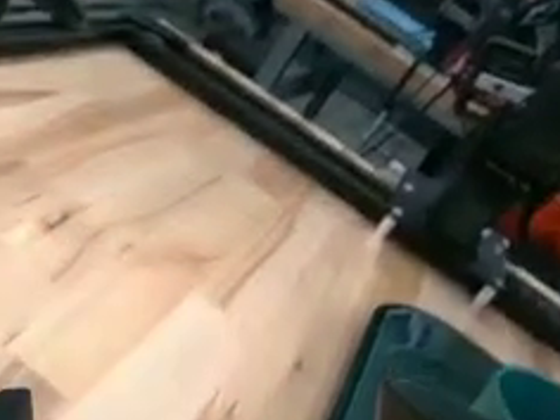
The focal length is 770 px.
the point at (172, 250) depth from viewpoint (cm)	46.2
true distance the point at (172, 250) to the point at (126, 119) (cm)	17.3
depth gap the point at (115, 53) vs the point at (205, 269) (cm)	25.3
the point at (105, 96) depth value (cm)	61.4
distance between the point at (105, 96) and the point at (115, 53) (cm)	12.1
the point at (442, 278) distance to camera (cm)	72.4
